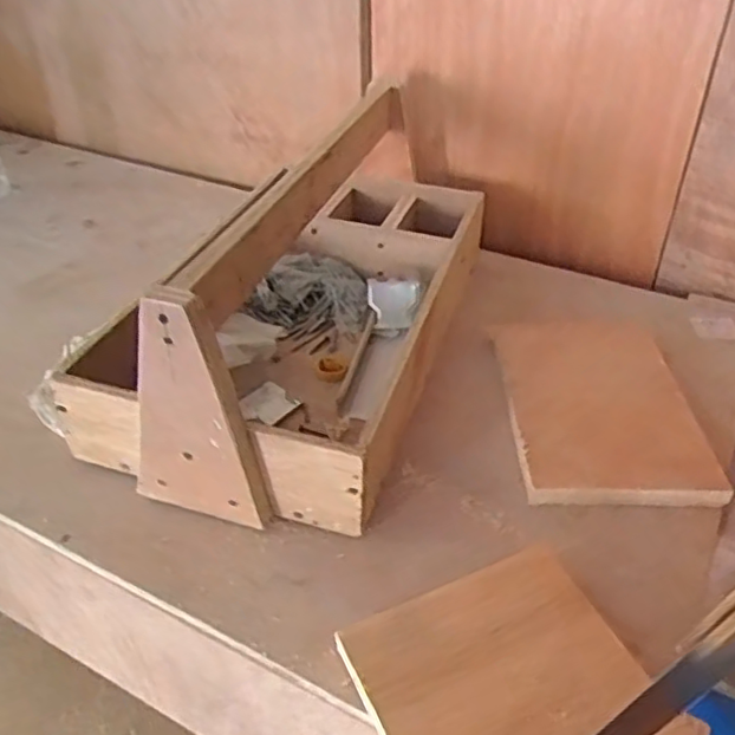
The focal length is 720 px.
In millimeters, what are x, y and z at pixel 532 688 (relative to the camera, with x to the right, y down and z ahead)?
(104, 203, 455)

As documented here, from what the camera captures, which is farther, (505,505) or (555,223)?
(555,223)

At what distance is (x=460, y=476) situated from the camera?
619mm

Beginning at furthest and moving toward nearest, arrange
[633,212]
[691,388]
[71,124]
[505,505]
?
[71,124]
[633,212]
[691,388]
[505,505]

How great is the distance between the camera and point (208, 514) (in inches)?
22.80

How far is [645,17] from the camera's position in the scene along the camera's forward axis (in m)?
0.725

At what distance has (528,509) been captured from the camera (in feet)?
1.940

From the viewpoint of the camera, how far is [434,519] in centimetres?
58.6

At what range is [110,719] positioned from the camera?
0.979m

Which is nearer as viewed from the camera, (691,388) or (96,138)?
(691,388)

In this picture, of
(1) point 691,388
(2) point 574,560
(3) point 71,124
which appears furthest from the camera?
(3) point 71,124

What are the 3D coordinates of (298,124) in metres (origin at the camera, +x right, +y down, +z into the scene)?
(-0.096, -0.337, 0.998)

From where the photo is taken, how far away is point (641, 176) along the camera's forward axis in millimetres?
823

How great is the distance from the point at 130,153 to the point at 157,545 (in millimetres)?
788

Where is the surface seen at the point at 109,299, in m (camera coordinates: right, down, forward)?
(-0.312, -0.082, 0.867)

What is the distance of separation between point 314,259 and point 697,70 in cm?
44.5

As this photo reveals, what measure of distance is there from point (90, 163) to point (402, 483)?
0.843 meters

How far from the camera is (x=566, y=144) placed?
83.4cm

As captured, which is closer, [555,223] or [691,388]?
[691,388]

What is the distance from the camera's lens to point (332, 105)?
1.022 metres

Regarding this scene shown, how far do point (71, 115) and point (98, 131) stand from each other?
56 mm

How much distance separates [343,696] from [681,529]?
30.1cm

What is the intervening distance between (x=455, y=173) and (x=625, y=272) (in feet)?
0.799
